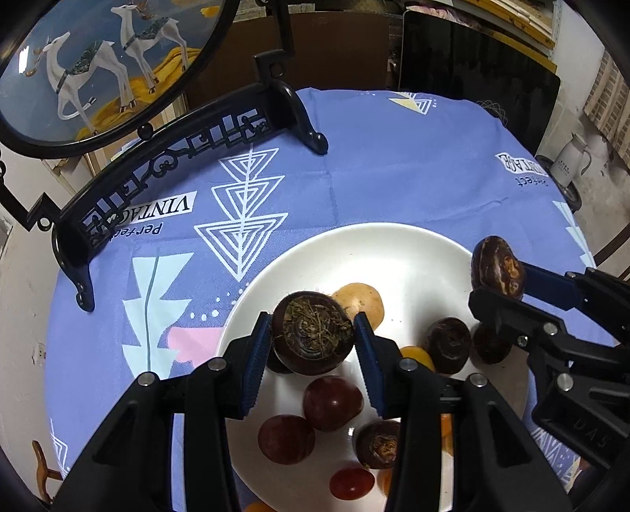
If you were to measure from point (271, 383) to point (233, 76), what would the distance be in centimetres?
100.0

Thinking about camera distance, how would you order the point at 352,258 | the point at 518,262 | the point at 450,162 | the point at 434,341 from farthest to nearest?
the point at 450,162
the point at 352,258
the point at 434,341
the point at 518,262

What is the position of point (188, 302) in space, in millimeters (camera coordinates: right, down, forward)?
(-117, 42, 208)

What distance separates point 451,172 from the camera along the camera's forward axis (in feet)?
0.881

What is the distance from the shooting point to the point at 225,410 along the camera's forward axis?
6.2cm

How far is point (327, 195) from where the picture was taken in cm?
26.1

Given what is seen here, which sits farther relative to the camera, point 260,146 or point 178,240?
point 260,146

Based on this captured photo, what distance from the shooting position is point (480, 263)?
102 millimetres

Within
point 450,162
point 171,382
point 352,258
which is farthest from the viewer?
point 450,162

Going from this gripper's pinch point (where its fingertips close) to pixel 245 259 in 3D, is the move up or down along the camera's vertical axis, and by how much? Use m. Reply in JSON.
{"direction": "up", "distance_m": 0.034}

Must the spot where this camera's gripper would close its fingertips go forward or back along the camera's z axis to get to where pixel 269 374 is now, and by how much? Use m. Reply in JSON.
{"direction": "forward", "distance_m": 0.037}

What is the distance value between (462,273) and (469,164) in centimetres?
19.8

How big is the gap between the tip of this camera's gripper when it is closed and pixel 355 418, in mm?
94

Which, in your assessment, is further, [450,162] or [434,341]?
[450,162]

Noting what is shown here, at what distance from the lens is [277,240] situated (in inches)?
9.28

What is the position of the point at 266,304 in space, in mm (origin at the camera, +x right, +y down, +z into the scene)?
(-34, 34, 178)

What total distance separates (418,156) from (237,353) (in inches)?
12.56

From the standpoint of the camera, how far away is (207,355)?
0.604 feet

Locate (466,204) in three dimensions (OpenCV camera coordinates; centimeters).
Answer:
(18.7, -6.6, 24.3)

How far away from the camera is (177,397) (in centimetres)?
6.2

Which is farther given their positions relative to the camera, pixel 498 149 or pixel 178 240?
pixel 498 149

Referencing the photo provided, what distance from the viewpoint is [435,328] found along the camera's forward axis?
162 mm

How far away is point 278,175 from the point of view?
11.11 inches

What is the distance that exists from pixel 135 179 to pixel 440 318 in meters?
0.359

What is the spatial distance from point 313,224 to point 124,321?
0.770ft

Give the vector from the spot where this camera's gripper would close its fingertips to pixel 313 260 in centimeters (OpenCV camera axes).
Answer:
(0.2, -3.4, 6.1)

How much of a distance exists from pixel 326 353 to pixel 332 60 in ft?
3.294
